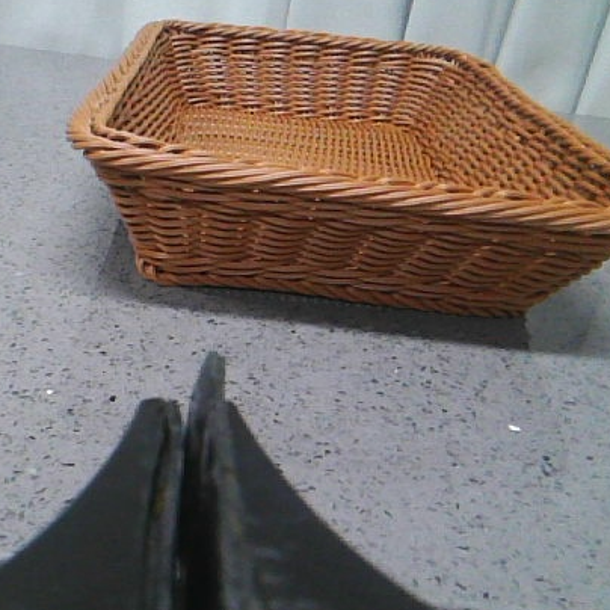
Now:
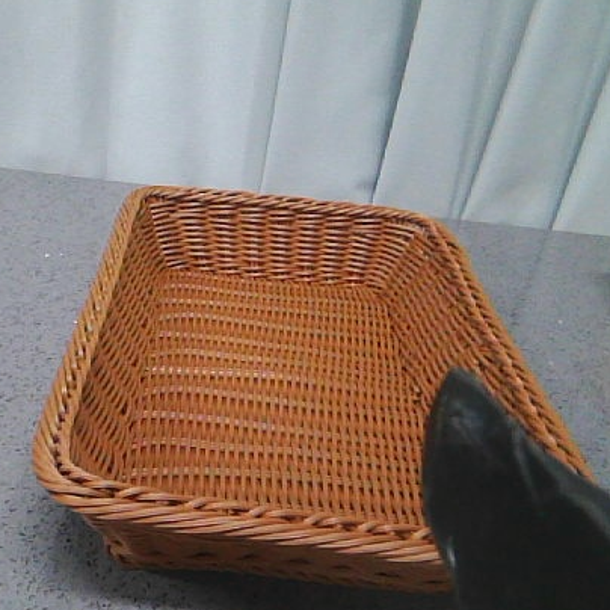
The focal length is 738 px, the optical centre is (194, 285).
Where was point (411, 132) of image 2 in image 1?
[433, 4]
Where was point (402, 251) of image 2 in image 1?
[431, 85]
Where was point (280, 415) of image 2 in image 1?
hidden
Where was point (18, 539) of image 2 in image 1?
[48, 262]
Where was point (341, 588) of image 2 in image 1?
[387, 309]
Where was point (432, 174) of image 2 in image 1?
hidden
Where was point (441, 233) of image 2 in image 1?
[472, 59]
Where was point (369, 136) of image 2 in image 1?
[390, 10]
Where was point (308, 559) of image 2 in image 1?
[357, 245]
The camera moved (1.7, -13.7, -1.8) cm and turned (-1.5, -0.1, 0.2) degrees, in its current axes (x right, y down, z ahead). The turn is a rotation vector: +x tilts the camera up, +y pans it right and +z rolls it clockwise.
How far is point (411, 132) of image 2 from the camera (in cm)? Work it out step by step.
Same point in image 1: (433, 4)
Lens distortion: small
Corrected for the turn = (433, 4) rotated by (1.5, 0.1, -0.2) degrees = (436, -19)
Disparity in y = -19 - 132 = -151 px
Pixels from centre = -19 - 285 = -304 px
Depth = (focal length * move down - pixels from centre * move ahead) / disparity = (738 * (-13.7) - (-304) * (-1.8)) / (-151) = (-10110.6 - 547.2) / (-151) = -10657.8 / (-151) = 70.6 cm
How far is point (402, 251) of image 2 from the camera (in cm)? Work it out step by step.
Same point in image 1: (431, 85)
Lens distortion: small
Corrected for the turn = (431, 85) rotated by (1.5, 0.1, -0.2) degrees = (433, 63)
Disparity in y = 63 - 251 = -188 px
Pixels from centre = 63 - 285 = -222 px
Depth = (focal length * move down - pixels from centre * move ahead) / disparity = (738 * (-13.7) - (-222) * (-1.8)) / (-188) = (-10110.6 - 399.6) / (-188) = -10510.2 / (-188) = 55.9 cm
